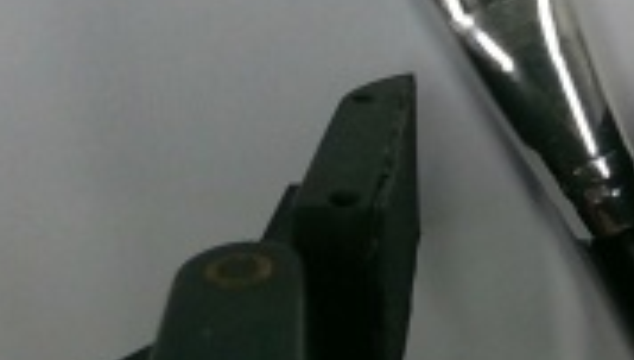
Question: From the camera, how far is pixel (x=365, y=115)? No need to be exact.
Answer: 8 cm

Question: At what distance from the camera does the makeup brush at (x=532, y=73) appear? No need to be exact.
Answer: 10 cm

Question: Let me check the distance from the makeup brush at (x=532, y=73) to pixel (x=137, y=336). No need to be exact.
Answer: 6 cm

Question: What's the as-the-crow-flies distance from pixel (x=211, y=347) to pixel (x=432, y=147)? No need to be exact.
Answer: 5 cm

